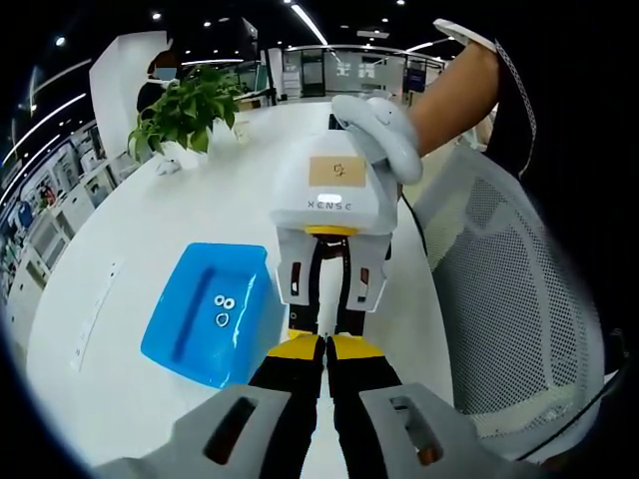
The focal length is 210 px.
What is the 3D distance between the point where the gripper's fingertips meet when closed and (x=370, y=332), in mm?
122

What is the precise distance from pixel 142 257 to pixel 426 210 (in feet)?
1.831

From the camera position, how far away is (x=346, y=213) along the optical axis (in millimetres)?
90

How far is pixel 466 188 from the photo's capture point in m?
0.277

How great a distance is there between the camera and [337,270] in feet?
0.925

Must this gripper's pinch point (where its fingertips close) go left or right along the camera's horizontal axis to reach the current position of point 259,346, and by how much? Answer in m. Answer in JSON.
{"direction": "left", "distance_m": 0.076}

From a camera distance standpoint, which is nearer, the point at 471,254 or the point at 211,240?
the point at 471,254

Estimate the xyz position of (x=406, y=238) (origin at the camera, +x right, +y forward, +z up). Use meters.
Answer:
(0.133, 0.322, 0.004)

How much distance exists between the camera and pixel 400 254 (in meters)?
0.297

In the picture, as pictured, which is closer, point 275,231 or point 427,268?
point 427,268

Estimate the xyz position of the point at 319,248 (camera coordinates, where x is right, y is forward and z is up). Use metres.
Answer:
(-0.004, 0.159, -0.006)

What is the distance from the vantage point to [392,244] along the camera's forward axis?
31.3 centimetres

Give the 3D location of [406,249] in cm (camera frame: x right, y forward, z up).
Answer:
(12.6, 30.4, -1.4)

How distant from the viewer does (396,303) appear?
0.792 ft

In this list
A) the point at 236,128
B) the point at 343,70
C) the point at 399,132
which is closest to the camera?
the point at 399,132

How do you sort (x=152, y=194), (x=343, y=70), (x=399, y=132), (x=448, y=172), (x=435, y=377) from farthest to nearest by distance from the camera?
(x=343, y=70)
(x=152, y=194)
(x=448, y=172)
(x=435, y=377)
(x=399, y=132)

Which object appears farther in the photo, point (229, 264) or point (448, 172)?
point (448, 172)

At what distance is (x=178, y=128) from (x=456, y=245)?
701 mm

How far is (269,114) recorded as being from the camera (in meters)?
1.156

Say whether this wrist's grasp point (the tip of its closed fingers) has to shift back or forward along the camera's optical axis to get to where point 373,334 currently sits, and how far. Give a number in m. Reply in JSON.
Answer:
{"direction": "forward", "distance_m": 0.100}

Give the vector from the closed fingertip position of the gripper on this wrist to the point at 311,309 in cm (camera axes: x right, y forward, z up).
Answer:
(-1.4, 4.5, 0.4)

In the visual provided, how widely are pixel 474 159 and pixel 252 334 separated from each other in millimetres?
390

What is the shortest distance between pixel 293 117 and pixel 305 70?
568.4 cm

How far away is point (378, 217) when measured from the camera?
92 mm

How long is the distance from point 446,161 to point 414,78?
6119 millimetres

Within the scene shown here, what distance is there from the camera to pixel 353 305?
0.512 ft
